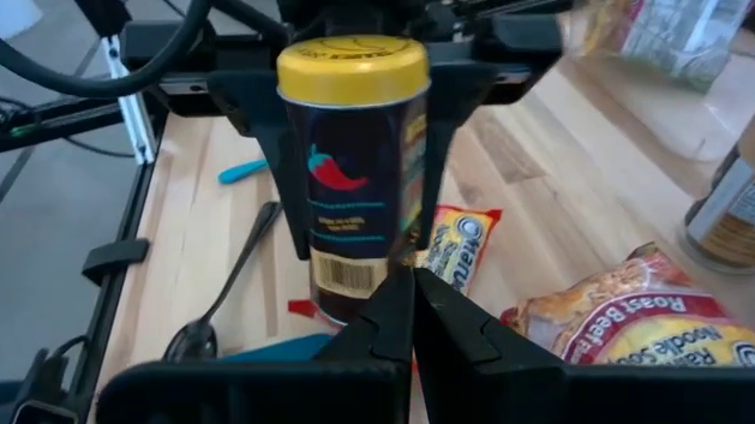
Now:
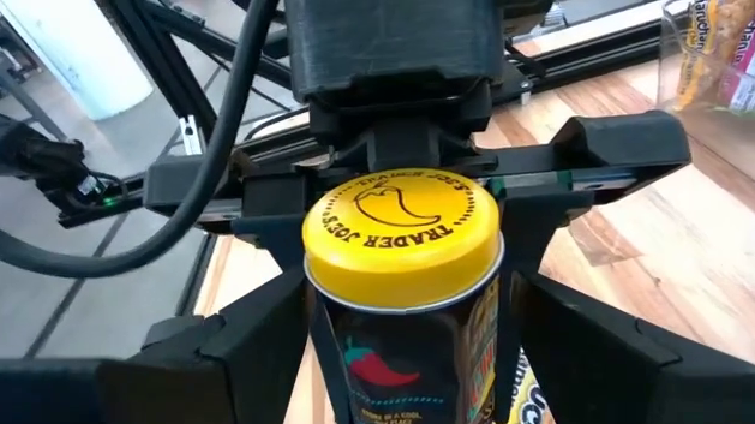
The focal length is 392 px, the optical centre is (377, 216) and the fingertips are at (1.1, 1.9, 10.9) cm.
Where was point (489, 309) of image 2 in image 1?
[417, 141]
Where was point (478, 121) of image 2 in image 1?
[412, 9]
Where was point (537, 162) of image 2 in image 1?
[459, 55]
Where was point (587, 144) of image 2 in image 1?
[493, 30]
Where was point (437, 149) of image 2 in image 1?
[381, 26]
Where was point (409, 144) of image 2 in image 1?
[360, 20]
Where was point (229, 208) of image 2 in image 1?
[194, 79]
